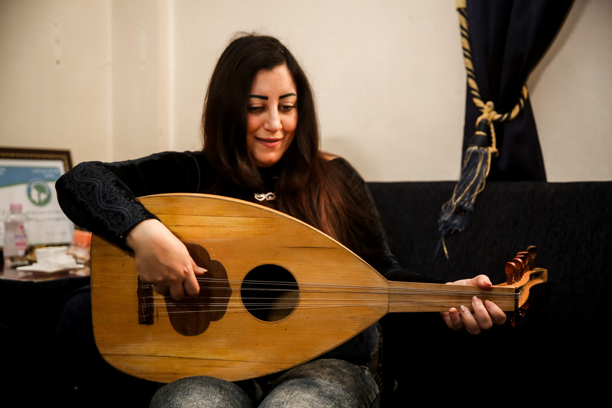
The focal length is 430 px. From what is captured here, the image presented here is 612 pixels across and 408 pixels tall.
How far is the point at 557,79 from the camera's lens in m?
1.50

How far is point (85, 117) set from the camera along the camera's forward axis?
7.26 feet

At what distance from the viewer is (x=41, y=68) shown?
201cm

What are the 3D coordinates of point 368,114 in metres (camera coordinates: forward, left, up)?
(1.86, -0.27, 0.39)

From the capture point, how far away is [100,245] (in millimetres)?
1079

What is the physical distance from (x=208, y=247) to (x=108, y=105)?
1.65 m

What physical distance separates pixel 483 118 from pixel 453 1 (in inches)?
20.7

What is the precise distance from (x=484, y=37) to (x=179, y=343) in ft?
4.53

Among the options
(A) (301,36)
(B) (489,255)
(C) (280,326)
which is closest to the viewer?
(C) (280,326)

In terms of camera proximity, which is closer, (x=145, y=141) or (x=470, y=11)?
(x=470, y=11)

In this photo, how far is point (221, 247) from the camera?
41.6 inches

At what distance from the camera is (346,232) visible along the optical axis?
1254mm

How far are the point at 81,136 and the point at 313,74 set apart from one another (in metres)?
1.23

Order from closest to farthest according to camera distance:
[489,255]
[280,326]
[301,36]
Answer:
1. [280,326]
2. [489,255]
3. [301,36]

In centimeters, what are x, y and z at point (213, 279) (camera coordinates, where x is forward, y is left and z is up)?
(104, 23, -19)

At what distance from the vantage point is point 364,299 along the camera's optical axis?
103cm

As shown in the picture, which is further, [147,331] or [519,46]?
[519,46]

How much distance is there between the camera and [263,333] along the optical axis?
1.04m

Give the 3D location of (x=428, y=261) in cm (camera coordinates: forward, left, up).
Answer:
(145, -41, -19)

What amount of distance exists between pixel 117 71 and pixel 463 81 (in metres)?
1.75

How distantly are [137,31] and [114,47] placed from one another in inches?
6.5

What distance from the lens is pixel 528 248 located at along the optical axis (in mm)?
1023

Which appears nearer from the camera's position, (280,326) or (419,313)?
(280,326)
